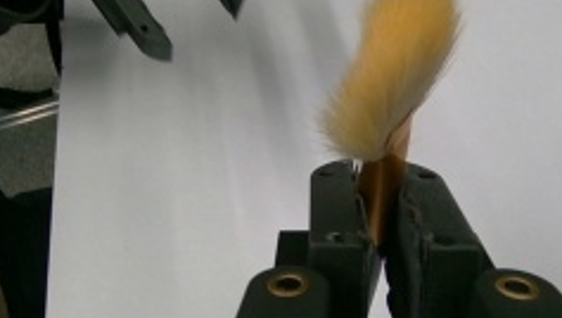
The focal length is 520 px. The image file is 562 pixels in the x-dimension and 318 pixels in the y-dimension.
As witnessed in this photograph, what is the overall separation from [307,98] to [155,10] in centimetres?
16.0

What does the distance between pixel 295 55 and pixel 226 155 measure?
3.32 inches

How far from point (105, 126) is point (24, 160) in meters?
0.962

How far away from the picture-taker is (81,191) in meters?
0.319

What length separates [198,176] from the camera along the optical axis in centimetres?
30.4

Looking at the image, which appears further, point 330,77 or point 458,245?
point 330,77

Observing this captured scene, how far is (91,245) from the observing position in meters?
0.295

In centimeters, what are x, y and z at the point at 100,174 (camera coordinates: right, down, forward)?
(-10.9, 0.9, 32.3)

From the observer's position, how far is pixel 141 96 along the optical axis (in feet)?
1.159

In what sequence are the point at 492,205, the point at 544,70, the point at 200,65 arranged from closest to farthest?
the point at 492,205
the point at 544,70
the point at 200,65

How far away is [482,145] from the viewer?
268 millimetres

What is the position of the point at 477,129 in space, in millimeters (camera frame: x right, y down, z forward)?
(108, -16, 275)

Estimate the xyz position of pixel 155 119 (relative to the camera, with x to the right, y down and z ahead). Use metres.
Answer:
(-0.080, -0.025, 0.338)

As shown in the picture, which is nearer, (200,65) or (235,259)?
(235,259)

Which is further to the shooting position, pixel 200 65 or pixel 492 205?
pixel 200 65

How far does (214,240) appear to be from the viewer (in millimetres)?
277

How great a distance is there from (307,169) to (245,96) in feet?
0.239

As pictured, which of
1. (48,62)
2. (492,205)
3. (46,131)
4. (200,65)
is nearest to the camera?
(492,205)

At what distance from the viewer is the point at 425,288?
75 mm

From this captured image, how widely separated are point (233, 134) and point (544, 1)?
0.699 feet

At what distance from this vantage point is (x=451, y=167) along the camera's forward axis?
0.265 metres

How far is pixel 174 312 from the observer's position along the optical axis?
0.260 meters
